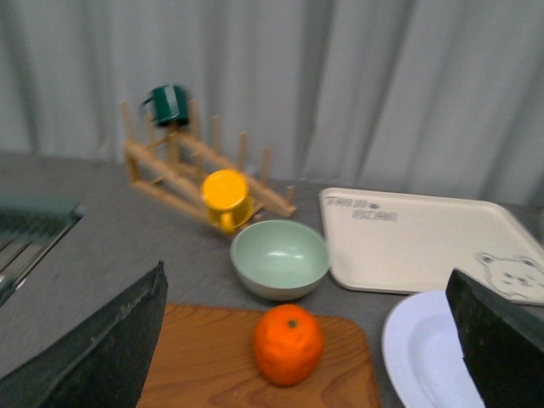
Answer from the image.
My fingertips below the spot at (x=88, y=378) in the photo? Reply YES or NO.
NO
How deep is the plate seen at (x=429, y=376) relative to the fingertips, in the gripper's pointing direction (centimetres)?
16.0 centimetres
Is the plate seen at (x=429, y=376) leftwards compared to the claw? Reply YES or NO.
NO
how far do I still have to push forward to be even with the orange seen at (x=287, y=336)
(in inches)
5.8 inches
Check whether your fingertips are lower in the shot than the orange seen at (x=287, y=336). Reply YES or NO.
NO
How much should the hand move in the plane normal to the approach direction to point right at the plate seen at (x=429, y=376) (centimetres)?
17.2 centimetres right; 29.3 centimetres down
